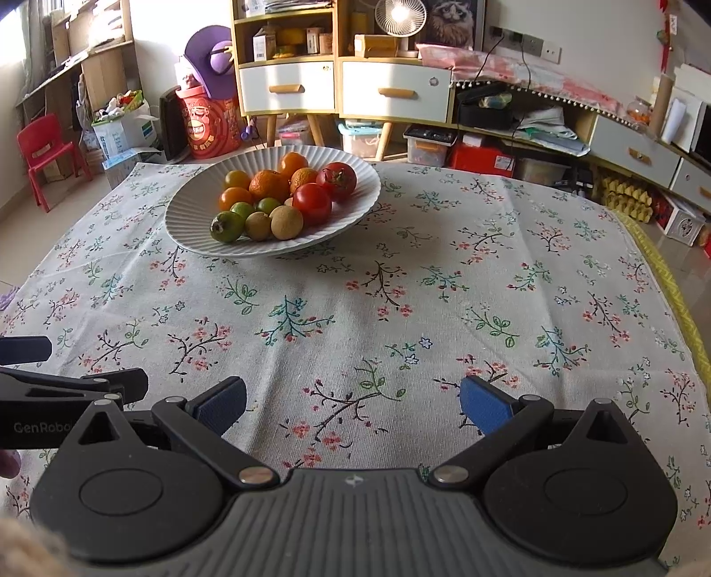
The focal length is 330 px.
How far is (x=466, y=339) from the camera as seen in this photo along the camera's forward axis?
22.1 centimetres

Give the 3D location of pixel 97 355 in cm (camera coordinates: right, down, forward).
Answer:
(-21.4, 4.5, 21.3)

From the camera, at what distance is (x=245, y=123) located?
1.26 m

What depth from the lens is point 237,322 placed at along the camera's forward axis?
9.42 inches

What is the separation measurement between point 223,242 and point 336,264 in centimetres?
9.5

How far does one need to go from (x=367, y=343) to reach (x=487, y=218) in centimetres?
20.6

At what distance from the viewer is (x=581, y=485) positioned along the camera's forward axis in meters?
0.04

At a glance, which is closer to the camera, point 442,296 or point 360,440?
point 360,440

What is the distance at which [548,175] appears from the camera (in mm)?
1038

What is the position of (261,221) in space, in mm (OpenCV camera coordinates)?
(-75, -67, 261)

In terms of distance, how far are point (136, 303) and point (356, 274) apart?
198mm

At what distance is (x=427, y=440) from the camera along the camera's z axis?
0.17 meters

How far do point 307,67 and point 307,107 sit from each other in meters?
0.16

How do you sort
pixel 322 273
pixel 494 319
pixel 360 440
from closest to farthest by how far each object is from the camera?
pixel 360 440
pixel 494 319
pixel 322 273

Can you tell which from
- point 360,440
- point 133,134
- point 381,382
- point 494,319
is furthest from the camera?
point 133,134

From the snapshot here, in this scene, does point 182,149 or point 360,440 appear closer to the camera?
point 360,440

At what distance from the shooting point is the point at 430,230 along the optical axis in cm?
31.0

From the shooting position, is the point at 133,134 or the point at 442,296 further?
the point at 133,134

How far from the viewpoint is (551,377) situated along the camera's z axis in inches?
7.51

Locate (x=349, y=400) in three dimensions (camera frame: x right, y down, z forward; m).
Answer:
(-0.002, 0.059, 0.192)

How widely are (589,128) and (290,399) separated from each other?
127.2 centimetres

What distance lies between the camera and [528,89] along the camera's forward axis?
811mm

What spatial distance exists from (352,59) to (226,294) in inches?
39.14
